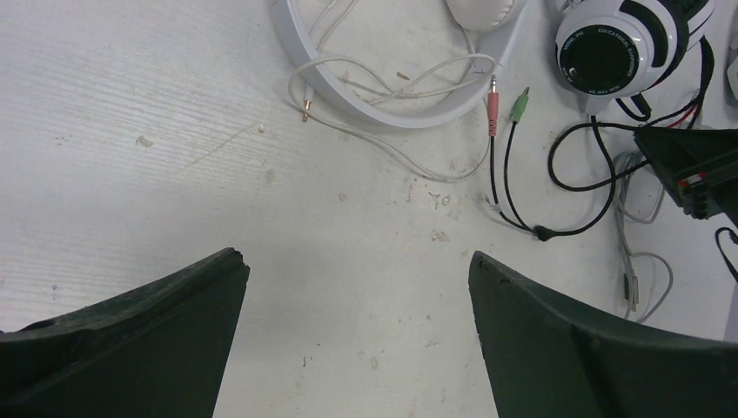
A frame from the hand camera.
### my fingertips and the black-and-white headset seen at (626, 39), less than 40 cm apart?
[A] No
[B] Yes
[B] Yes

